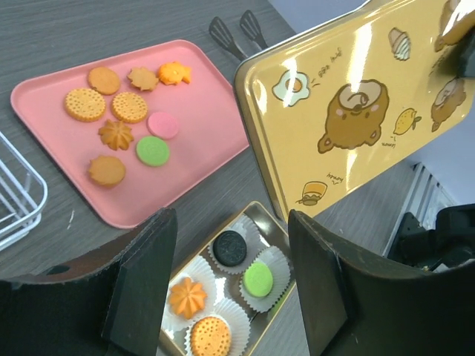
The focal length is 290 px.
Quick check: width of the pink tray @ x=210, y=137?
21.9 centimeters.

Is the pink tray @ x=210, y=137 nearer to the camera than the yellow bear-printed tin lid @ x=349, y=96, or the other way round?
The yellow bear-printed tin lid.

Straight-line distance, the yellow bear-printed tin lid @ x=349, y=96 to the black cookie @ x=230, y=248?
26.0 centimeters.

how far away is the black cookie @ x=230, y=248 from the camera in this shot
37.8 centimeters.

